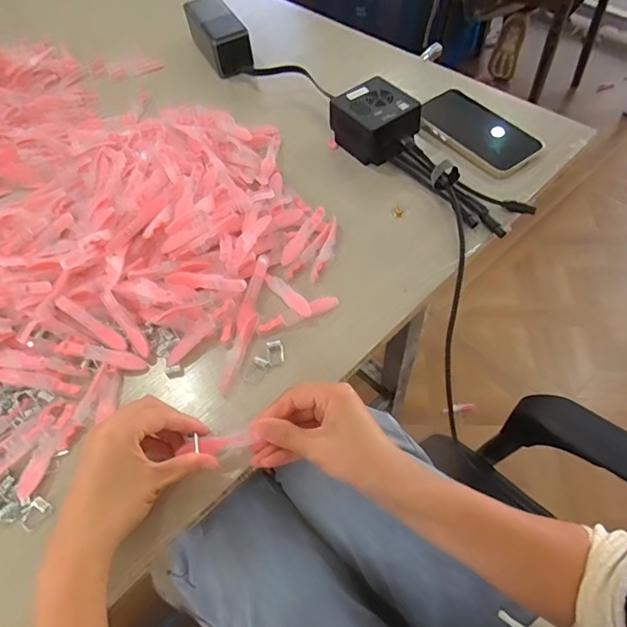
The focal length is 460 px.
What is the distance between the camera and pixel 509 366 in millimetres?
1173

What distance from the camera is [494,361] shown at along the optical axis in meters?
1.178

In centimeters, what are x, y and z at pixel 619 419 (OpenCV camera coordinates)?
(77.5, 27.0, 115.8)

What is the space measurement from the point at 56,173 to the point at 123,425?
0.383 metres

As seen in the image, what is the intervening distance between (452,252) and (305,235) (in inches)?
5.67

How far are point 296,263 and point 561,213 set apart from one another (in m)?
1.228

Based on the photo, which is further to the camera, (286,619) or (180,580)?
(180,580)

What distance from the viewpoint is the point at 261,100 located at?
2.064ft

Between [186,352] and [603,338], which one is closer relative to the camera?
[186,352]

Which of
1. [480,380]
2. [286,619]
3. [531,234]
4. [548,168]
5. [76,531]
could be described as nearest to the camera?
[76,531]

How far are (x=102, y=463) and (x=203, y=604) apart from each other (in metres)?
0.185

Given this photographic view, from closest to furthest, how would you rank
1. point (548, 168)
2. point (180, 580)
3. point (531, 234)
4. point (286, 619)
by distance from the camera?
1. point (286, 619)
2. point (180, 580)
3. point (548, 168)
4. point (531, 234)

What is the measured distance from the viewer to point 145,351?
414 mm

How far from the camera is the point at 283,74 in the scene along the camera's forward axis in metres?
0.606

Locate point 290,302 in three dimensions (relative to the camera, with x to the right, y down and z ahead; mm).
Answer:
(-20, -10, 427)

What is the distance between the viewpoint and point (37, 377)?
15.82 inches

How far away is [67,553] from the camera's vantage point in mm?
278

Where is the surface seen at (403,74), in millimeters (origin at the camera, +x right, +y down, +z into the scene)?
(128, -337, 675)

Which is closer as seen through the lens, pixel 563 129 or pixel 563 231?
pixel 563 129

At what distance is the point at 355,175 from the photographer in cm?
52.6

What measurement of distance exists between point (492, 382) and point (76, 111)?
3.361 feet

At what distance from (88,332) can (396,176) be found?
0.352 meters

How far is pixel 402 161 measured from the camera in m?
0.519
